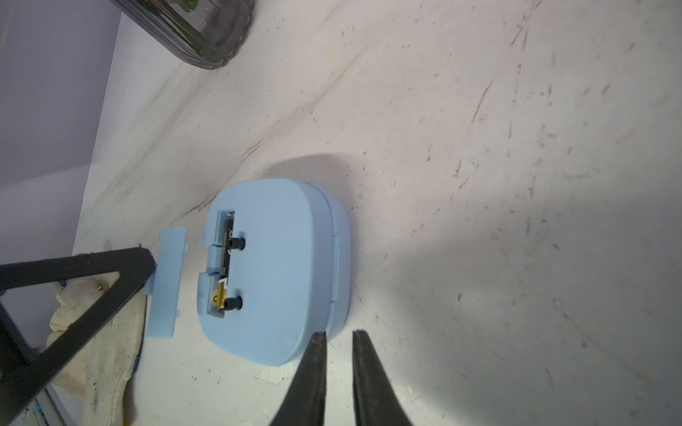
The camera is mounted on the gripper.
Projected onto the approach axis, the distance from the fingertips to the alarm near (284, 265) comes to 3 centimeters.
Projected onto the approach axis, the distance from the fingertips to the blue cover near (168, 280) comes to 4 centimeters.
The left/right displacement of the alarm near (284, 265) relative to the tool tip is 3 centimeters left.
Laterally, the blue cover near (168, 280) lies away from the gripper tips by 10 centimeters left.
